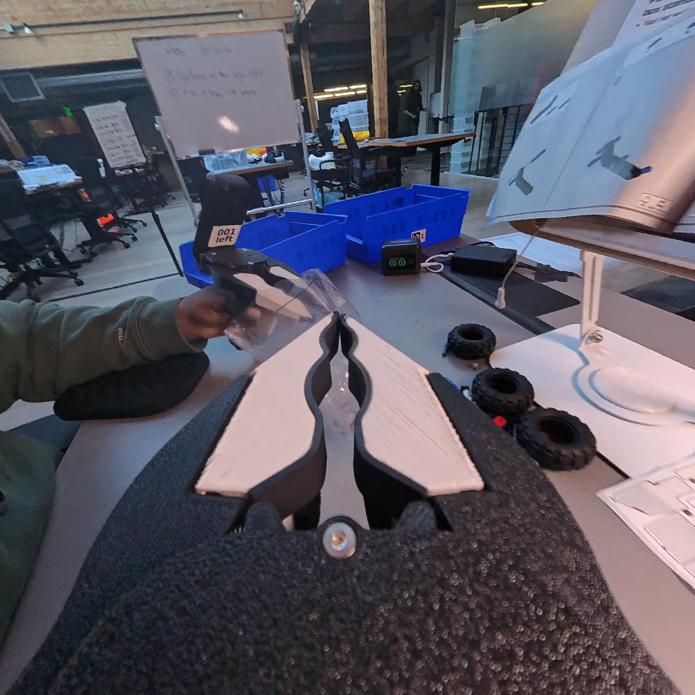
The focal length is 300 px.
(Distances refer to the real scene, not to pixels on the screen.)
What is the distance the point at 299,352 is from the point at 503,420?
9.92 inches

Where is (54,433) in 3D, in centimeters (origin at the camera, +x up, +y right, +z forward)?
(-11.3, -38.6, 38.9)

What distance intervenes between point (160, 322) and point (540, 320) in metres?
0.513

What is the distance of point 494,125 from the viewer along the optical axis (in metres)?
4.860

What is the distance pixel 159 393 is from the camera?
362 millimetres

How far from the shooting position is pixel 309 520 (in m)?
0.238

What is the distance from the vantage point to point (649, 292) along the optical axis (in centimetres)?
169.6

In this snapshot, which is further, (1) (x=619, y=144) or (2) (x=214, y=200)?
(2) (x=214, y=200)

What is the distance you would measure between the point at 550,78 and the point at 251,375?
5534 mm

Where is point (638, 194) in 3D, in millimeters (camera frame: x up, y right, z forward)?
(98, 184, 195)

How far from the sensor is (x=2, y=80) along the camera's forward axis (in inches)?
191.42

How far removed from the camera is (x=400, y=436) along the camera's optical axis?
0.076 meters

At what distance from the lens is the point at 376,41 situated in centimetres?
431.0

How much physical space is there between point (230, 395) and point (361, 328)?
0.057 m

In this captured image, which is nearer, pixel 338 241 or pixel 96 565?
pixel 96 565

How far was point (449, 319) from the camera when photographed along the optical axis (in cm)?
45.6

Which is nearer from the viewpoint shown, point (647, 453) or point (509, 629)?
point (509, 629)

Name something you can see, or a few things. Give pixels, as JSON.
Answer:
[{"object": "clear plastic bag", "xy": [279, 318]}]
